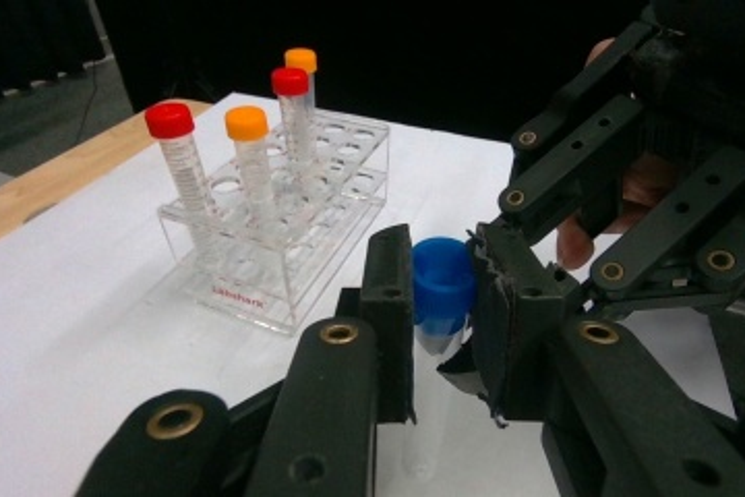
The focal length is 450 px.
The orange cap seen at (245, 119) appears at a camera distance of 230 millimeters.
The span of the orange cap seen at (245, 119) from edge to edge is 19 millimeters.
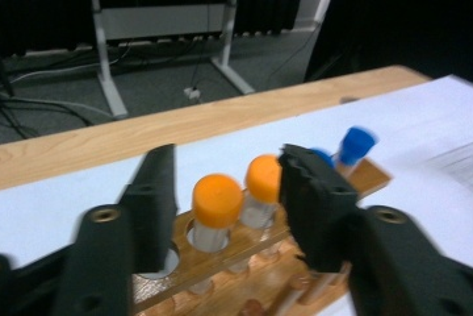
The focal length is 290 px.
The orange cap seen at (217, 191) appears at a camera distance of 118 millimeters.
